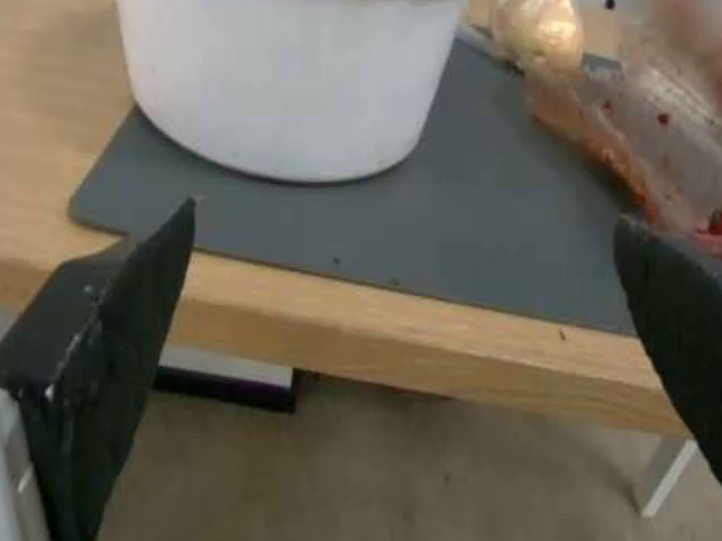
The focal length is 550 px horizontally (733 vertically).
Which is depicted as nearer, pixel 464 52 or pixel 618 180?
pixel 618 180

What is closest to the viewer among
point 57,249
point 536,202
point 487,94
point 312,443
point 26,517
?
point 26,517

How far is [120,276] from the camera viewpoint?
3.81 inches

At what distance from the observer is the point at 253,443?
1.160 meters

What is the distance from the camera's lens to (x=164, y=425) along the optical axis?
114.5 centimetres

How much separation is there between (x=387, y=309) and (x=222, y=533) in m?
0.885

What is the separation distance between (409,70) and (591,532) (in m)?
1.114

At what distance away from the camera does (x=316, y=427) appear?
1.217m

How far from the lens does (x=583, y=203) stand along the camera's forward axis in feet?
1.183

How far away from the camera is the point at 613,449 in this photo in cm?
134.7

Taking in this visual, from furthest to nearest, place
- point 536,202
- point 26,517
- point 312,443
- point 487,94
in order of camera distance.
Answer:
1. point 312,443
2. point 487,94
3. point 536,202
4. point 26,517

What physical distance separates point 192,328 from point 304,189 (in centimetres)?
9.6

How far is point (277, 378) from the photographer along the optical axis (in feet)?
3.956

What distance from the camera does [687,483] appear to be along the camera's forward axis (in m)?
1.324

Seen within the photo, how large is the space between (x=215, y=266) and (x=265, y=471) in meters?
0.928

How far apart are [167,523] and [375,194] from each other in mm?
875

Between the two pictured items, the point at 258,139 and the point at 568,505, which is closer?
the point at 258,139

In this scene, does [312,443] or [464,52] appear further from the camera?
[312,443]

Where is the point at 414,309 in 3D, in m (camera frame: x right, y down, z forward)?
(0.026, 0.014, 0.263)

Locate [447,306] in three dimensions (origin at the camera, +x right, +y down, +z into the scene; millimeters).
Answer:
(42, 13, 267)

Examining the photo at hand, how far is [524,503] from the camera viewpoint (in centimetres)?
119.7

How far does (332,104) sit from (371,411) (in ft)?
3.388

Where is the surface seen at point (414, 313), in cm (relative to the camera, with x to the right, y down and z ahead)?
(2.5, 1.5, 26.0)
